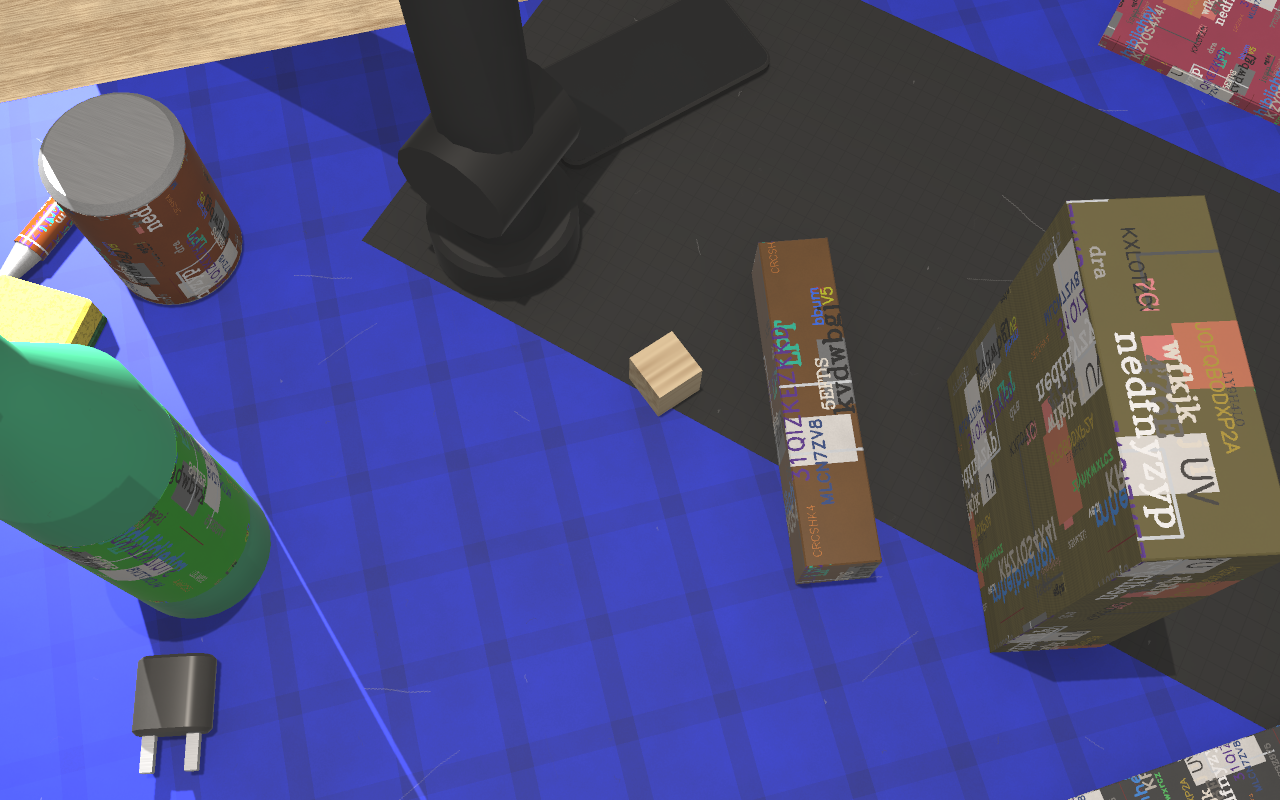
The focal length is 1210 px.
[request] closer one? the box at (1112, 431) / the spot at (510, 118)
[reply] The box at (1112, 431) is in front.
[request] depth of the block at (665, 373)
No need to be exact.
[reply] Close to 66 cm.
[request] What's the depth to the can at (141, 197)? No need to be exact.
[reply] Roughly 61 cm.
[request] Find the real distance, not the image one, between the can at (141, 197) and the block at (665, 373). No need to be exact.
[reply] Looks like 28 cm.
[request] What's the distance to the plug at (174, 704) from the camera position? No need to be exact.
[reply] That's 60 cm.
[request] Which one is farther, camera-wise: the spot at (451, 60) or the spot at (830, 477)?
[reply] It would be the spot at (830, 477).
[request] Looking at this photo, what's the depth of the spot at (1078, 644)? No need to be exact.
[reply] It's roughly 63 cm from the lens.
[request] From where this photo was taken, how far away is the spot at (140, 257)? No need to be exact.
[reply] 65 cm from the camera.
